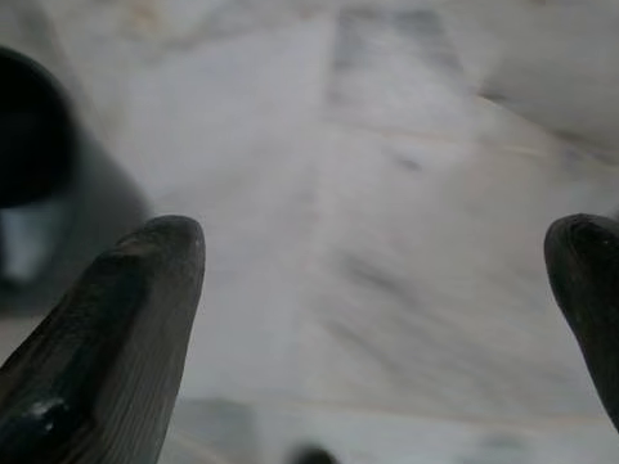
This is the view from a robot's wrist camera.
### Which object has the greater depth, the spot at [269, 181] or the spot at [587, 285]?
spot at [269, 181]

### Which object has the greater depth, the spot at [322, 229] or the spot at [577, 316]?
spot at [322, 229]

### Which object has the greater depth, the spot at [194, 282] or the spot at [371, 7]?
spot at [371, 7]

